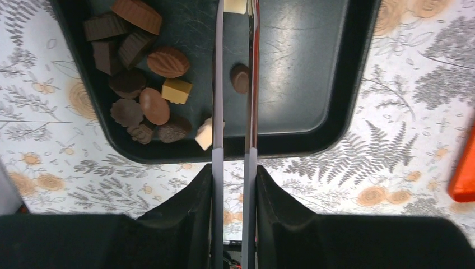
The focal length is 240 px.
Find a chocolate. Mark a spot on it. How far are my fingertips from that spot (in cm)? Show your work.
Where the fingertips would meet: at (235, 167), depth ~ 14.9 cm
Chocolate: at (127, 82), depth ~ 20.9 cm
Forward = object depth - fingertip depth = 20.9 - 14.9 = 6.0 cm
Right of the fingertips ~ -9.4 cm
Down from the fingertips ~ -6.6 cm
Total distance = sqrt(forward**2 + right**2 + down**2) = sqrt(6.0**2 + (-9.4)**2 + (-6.6)**2) = 13.0 cm
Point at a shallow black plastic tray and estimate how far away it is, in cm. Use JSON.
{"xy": [315, 31], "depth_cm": 20.8}
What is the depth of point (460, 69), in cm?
23.3
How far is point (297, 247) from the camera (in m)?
0.049
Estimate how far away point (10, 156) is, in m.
0.275
